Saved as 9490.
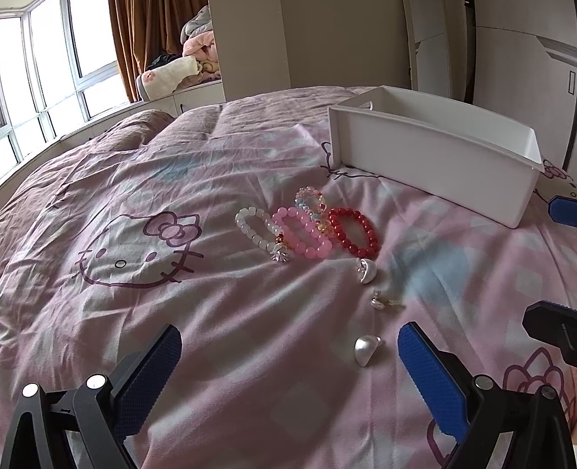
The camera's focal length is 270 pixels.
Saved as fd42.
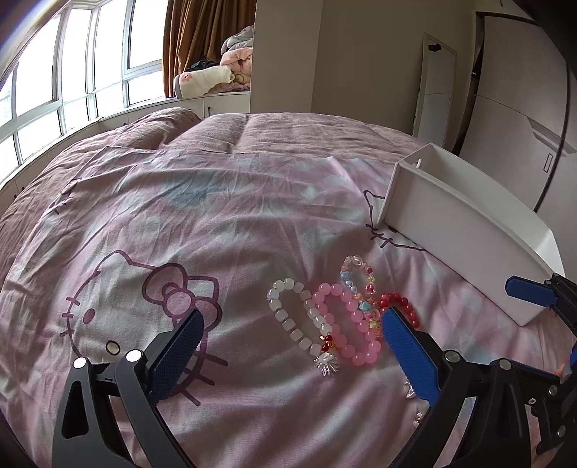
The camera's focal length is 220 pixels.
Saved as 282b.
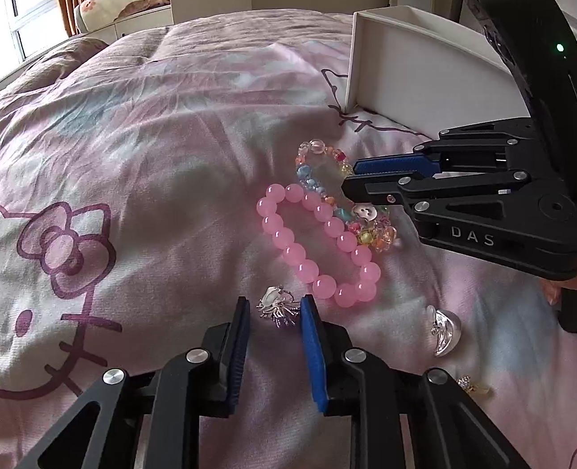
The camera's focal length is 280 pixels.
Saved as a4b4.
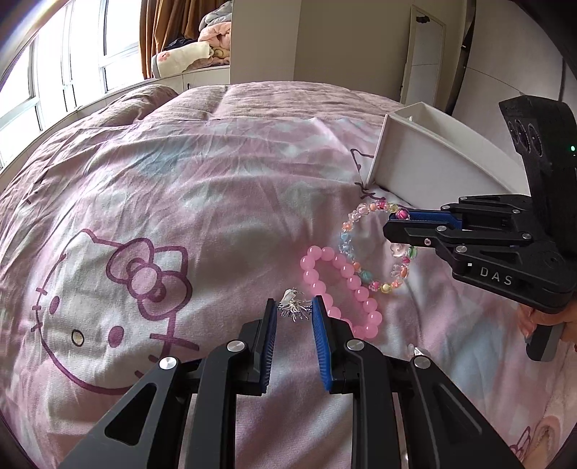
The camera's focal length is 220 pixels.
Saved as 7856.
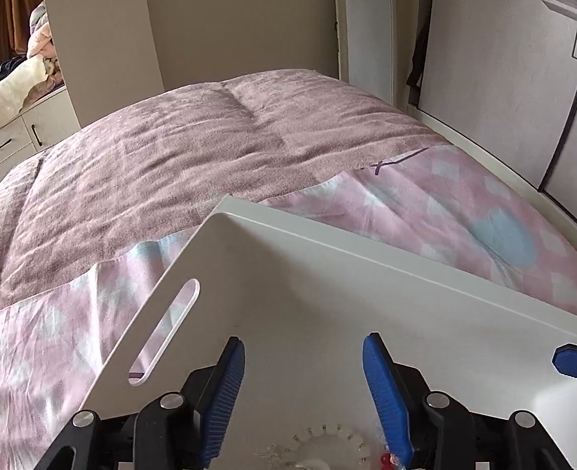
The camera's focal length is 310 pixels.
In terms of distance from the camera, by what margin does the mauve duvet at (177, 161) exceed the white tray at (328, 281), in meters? 0.232 m
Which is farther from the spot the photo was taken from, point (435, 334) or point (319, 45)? point (319, 45)
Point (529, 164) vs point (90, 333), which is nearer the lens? point (90, 333)
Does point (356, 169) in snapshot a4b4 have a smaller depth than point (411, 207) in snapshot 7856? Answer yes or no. yes
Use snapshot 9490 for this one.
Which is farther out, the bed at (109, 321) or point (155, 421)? the bed at (109, 321)
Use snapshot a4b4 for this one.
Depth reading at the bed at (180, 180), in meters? 0.205 m
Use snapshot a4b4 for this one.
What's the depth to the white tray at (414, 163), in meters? 0.203 m
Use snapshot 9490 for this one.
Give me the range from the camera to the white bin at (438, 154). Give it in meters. 0.283 m
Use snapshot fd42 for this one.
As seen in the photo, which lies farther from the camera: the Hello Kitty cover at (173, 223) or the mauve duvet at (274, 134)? the mauve duvet
